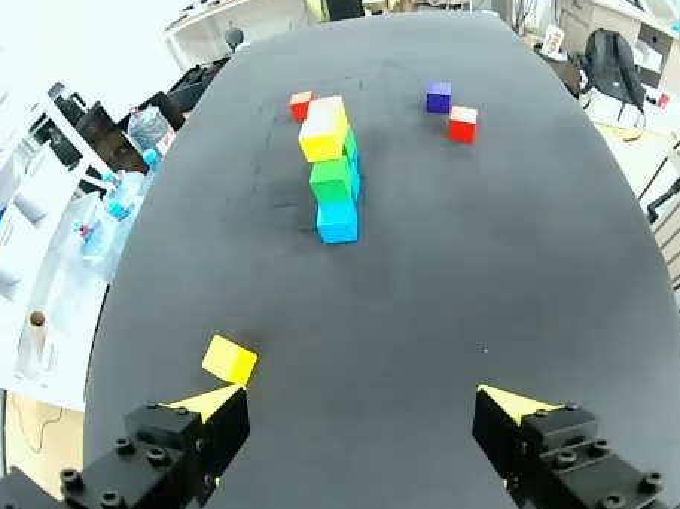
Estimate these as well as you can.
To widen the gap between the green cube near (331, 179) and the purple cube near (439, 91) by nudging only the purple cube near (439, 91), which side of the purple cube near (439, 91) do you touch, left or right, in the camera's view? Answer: left
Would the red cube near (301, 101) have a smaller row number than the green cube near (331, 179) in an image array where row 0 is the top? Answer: yes
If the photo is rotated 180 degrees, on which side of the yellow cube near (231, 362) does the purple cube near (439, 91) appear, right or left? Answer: left
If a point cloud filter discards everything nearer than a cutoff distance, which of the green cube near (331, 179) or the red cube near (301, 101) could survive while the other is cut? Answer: the red cube
